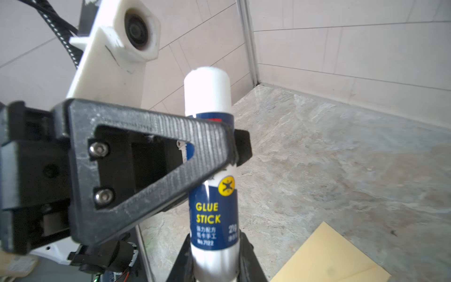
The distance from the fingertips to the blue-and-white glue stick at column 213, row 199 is 1.6 inches.
